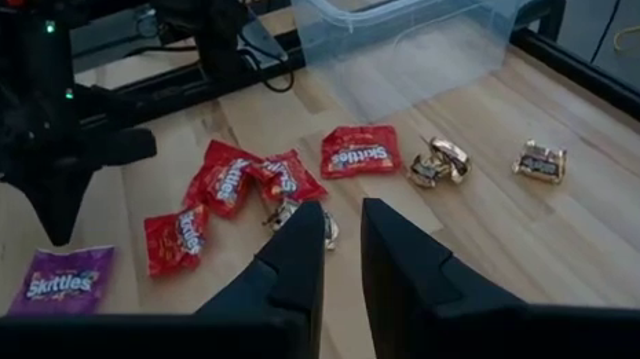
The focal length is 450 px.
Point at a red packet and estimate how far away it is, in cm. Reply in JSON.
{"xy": [361, 150], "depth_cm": 47.4}
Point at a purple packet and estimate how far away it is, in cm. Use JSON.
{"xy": [65, 281], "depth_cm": 40.1}
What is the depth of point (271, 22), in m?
0.706
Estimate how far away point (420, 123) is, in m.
0.507
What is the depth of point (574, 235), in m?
0.378
